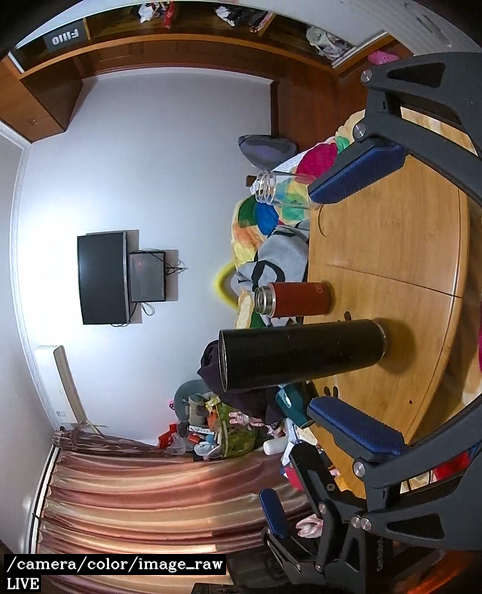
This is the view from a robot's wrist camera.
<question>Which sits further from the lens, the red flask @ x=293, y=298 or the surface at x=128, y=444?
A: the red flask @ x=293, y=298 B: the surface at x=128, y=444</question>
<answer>B</answer>
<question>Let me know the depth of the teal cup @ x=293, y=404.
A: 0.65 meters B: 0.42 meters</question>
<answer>B</answer>
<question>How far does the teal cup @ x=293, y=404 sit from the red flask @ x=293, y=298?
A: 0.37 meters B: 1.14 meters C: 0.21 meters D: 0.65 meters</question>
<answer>C</answer>
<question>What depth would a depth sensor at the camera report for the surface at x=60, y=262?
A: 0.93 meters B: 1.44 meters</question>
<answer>B</answer>
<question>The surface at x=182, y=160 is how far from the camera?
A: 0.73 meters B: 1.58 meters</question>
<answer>B</answer>
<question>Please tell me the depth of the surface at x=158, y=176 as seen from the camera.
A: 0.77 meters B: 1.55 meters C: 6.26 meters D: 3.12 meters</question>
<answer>B</answer>
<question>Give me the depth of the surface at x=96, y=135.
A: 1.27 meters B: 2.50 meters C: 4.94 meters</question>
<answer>A</answer>
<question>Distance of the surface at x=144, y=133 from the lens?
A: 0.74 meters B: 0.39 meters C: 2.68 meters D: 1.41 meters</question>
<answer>D</answer>
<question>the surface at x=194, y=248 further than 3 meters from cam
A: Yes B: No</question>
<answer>B</answer>
